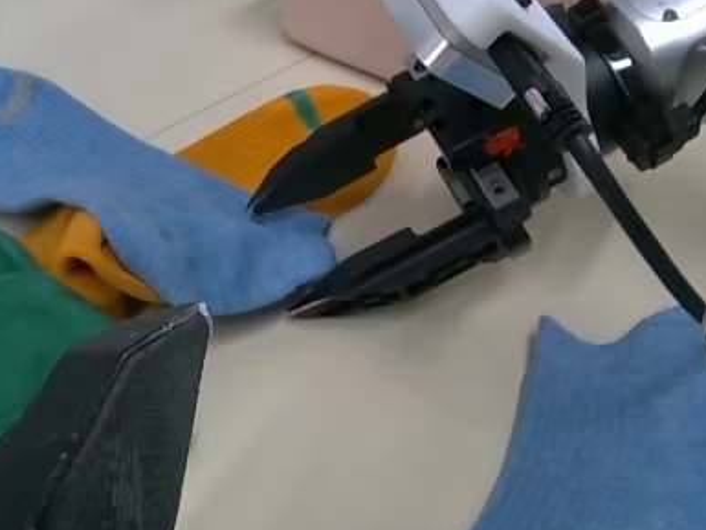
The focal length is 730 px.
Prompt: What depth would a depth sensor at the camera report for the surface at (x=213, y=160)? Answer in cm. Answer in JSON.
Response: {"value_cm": 31.5}

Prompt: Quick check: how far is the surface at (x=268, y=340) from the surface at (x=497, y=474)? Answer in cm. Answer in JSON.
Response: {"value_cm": 8.6}

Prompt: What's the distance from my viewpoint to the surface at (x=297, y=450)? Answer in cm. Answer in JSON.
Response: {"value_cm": 21.1}

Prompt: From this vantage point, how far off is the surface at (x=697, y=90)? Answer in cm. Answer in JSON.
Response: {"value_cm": 23.2}

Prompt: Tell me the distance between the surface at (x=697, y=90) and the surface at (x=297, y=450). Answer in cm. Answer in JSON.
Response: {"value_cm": 17.1}

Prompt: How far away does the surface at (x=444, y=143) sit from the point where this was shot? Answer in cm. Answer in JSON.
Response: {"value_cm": 23.2}

